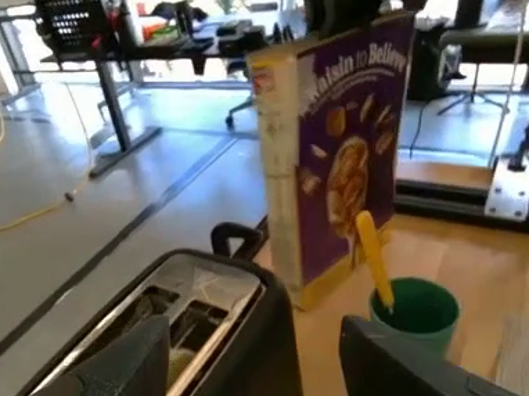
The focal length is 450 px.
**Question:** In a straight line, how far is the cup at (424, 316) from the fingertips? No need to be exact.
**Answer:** 39 centimeters.

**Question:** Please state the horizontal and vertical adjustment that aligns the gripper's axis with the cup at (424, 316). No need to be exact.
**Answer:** Right by 20 centimeters and down by 15 centimeters.

